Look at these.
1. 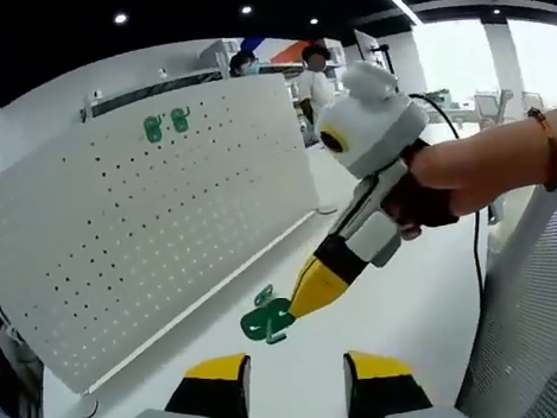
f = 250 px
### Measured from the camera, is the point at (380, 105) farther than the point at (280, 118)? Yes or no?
no

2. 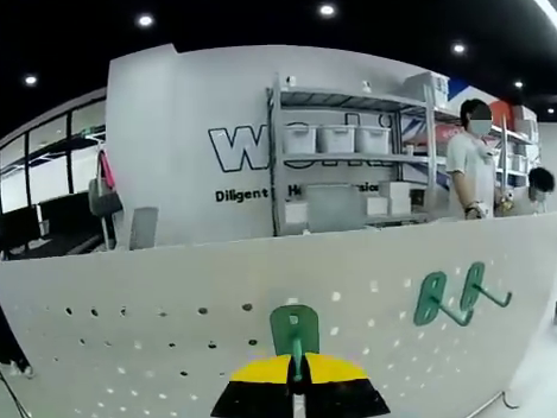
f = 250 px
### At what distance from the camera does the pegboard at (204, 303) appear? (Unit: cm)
12.8 centimeters

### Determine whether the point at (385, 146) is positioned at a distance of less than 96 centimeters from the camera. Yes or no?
no

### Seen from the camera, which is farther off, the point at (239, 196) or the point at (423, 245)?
the point at (239, 196)

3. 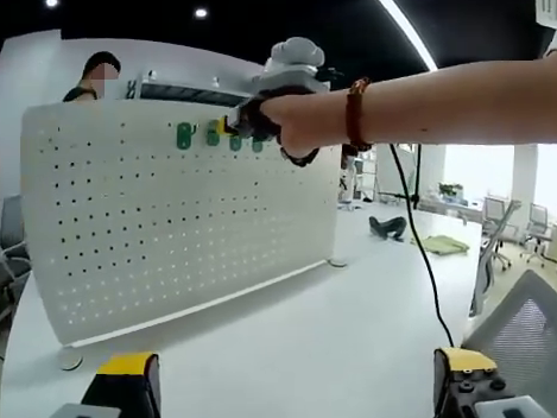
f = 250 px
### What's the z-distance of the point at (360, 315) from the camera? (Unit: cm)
43.1 centimeters

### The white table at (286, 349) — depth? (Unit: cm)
33.8 centimeters

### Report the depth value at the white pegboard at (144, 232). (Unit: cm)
35.3 centimeters

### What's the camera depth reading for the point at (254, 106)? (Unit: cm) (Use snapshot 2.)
241.0 centimeters

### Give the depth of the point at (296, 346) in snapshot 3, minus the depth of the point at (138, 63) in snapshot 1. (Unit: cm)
-195.4 centimeters

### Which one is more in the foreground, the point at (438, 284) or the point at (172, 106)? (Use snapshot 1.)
the point at (438, 284)

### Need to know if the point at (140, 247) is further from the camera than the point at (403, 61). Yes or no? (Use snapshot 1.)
no

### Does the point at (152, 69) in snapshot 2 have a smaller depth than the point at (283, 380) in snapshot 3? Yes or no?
no

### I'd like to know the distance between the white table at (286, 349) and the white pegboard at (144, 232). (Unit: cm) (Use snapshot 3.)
28.6 centimeters

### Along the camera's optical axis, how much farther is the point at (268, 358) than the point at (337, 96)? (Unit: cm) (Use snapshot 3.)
12.3 centimeters

